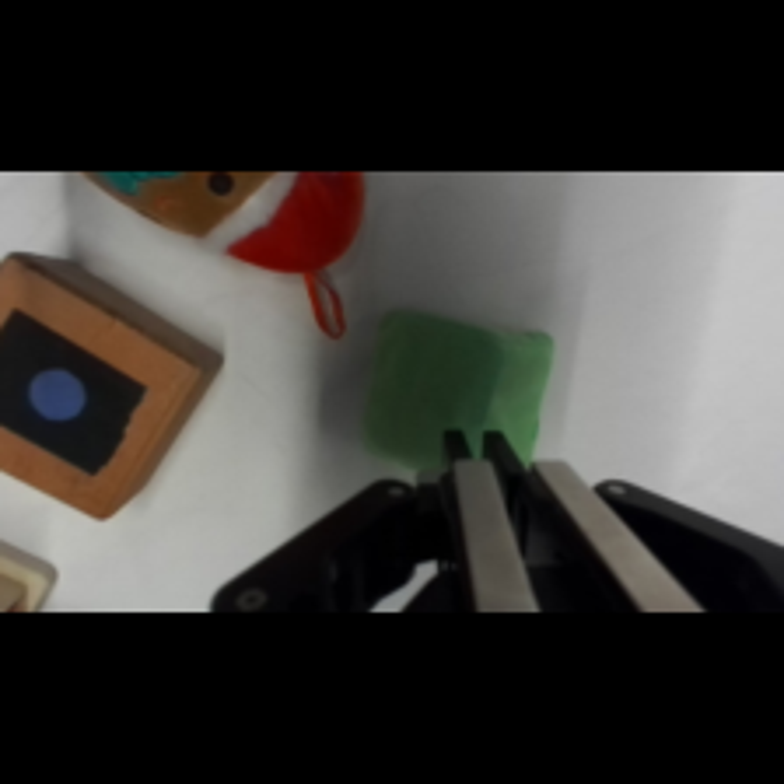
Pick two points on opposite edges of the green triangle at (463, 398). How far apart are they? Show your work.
Real size ≈ 8.6 cm
Endpoints: (371, 381), (536, 412)
Apparent size = √((536 − 371)² + (412 − 381)²) = 168 px
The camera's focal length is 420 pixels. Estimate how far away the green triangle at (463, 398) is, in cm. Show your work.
Distance = focal length × real size / apparent size = 420 × 8.6 / 168 = 21.5 cm
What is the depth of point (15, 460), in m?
0.187
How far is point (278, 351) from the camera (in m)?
0.224
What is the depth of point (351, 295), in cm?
22.3
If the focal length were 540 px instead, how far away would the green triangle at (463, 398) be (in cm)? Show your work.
Distance = focal length × real size / apparent size = 540 × 8.6 / 168 = 27.6 cm
